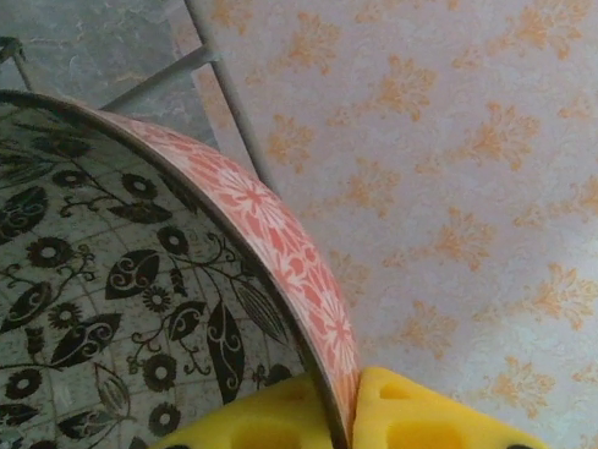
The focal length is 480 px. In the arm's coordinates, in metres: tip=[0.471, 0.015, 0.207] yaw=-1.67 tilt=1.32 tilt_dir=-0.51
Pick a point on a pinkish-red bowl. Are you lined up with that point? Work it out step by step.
Pinkish-red bowl: at (133, 291)
Going straight down, the gripper lands at: (93, 442)
Offset right in the picture ≈ -0.013 m (measured in the arm's xy plane; from this camera angle, the point appears right of the landing spot)
Offset up in the picture ≈ 0.034 m
Picture right, in the arm's axes = (cos(yaw), sin(yaw)) = (cos(-1.67), sin(-1.67)) = (-0.099, -0.995)
Picture up, in the arm's axes = (-sin(yaw), cos(yaw)) = (0.995, -0.099)
Move = offset right * picture right + offset up * picture up = -0.013 * (-0.099, -0.995) + 0.034 * (0.995, -0.099) = (0.035, 0.010) m
Target = tip + move = (0.471, 0.015) + (0.035, 0.010) = (0.506, 0.025) m
Distance to move = sqrt(0.035^2 + 0.010^2) = 0.036 m
Lined up (within 0.02 m)? 0.036 >= 0.02, so no
